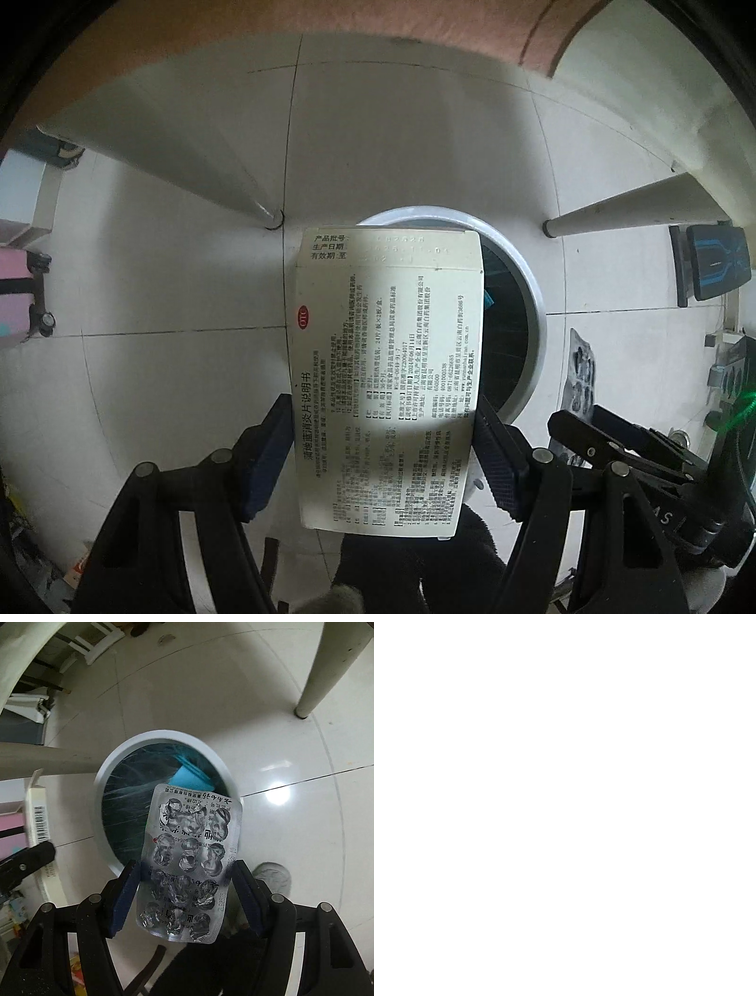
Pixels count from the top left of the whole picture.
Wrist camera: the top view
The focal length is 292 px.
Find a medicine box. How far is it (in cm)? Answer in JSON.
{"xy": [387, 378], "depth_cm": 10.5}
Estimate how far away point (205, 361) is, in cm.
51.1
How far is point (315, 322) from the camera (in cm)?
10.5
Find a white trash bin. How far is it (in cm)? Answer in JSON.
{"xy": [529, 293], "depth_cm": 25.5}
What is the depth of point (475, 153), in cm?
53.8
